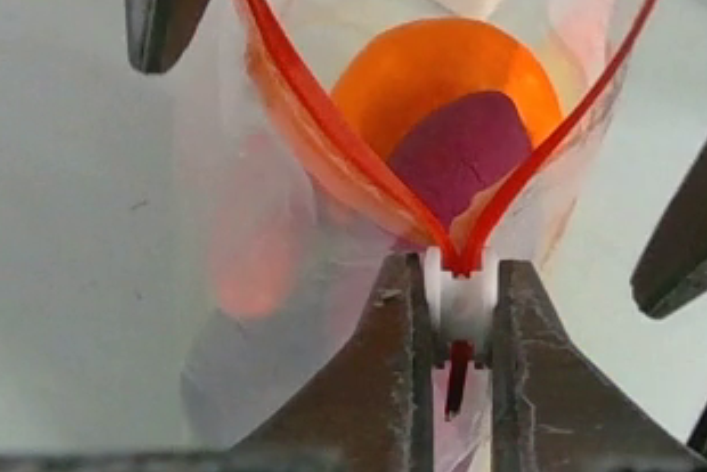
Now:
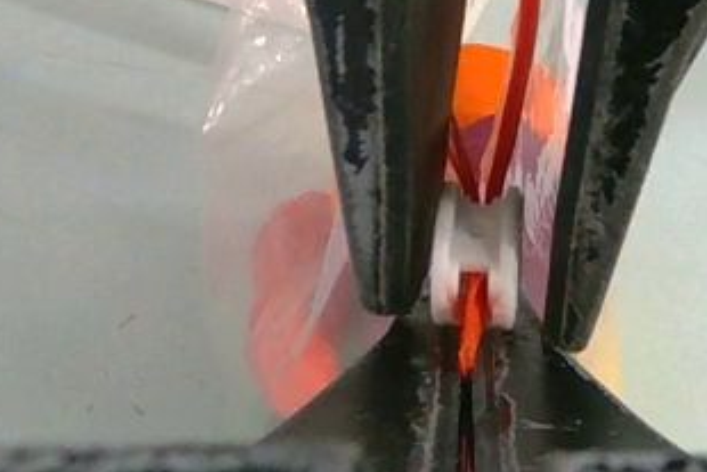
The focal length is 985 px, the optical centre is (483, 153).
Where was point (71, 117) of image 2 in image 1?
out of view
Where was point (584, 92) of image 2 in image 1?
moved
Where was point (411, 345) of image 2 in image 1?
on the gripper
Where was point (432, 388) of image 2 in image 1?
on the gripper
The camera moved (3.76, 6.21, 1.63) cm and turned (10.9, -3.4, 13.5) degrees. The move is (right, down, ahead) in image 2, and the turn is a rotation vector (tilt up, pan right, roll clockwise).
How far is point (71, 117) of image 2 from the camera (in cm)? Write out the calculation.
Match in image 1: out of view, so can't triangulate
Depth by eye ≈ 43.7 cm
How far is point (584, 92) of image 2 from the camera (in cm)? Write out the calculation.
Match in image 1: it moved, so can't triangulate
Depth by eye ≈ 8.8 cm
